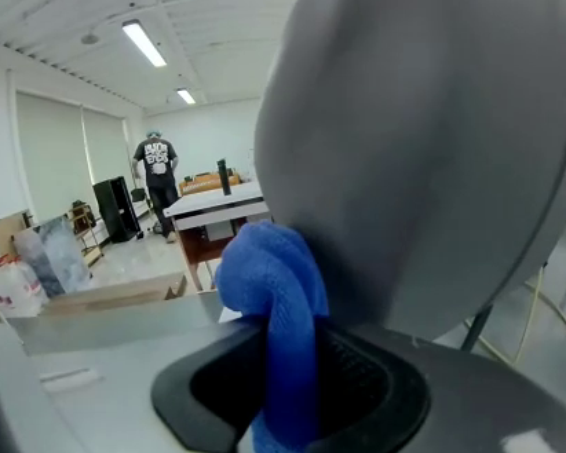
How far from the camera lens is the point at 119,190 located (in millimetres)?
3043

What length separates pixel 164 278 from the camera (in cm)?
157.5

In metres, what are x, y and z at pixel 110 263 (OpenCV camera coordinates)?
(-2.308, 0.516, 2.369)

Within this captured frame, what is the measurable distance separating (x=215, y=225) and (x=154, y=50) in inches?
100.24

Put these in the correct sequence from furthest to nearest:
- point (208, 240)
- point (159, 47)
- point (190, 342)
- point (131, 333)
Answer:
point (159, 47) → point (208, 240) → point (131, 333) → point (190, 342)

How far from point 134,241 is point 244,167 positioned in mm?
3298

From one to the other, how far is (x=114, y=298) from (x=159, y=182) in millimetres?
1819

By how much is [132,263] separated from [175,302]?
185.7 centimetres

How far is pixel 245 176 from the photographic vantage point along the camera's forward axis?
5.511 m

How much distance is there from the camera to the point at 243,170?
5414mm

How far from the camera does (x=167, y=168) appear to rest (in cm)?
262.2

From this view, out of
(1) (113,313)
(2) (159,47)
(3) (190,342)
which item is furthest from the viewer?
(2) (159,47)

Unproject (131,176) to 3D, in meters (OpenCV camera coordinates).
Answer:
(-3.822, -1.199, 4.562)

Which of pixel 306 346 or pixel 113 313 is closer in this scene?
pixel 306 346

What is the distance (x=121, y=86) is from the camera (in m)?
3.134

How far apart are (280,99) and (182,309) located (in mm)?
1097

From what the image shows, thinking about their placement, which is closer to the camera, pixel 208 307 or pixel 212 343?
pixel 212 343

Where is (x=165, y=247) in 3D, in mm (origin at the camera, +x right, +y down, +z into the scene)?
(-1597, 291, 2663)

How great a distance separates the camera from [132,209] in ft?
10.956

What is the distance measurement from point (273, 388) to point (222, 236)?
132.3 cm

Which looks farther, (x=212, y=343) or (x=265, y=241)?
(x=265, y=241)

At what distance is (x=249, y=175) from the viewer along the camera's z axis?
550.7cm

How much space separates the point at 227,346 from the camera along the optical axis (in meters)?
0.072
